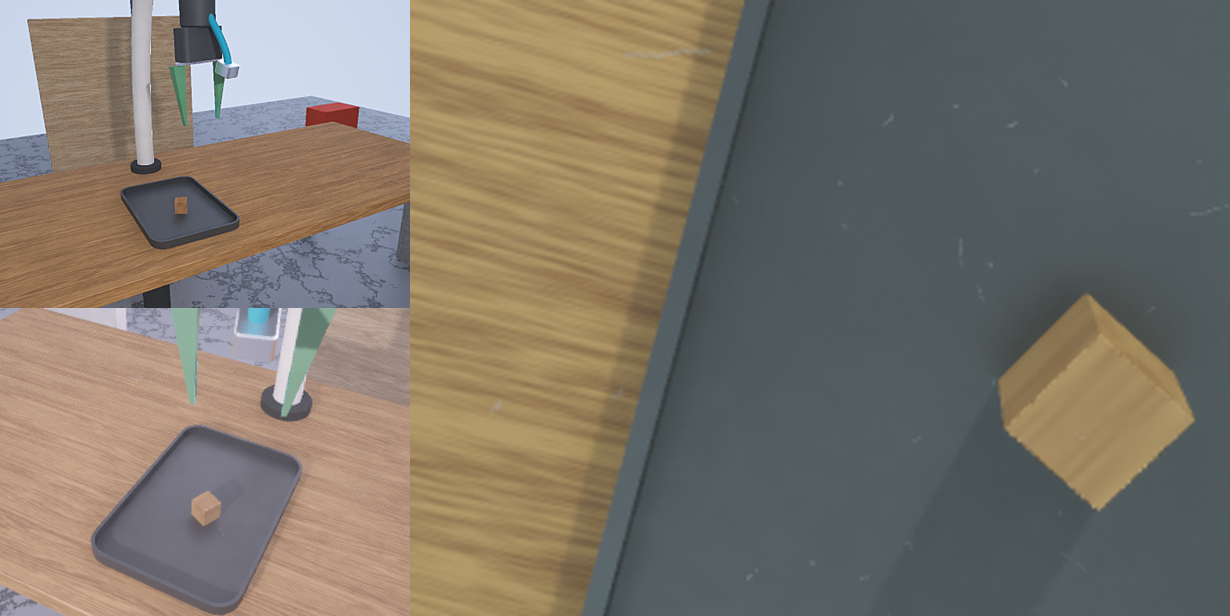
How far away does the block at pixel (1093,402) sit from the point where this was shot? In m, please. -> Approximately 0.295 m
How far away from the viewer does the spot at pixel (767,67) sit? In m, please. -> Approximately 0.309 m
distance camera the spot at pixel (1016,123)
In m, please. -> Approximately 0.309 m
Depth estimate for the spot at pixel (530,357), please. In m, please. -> Approximately 0.335 m
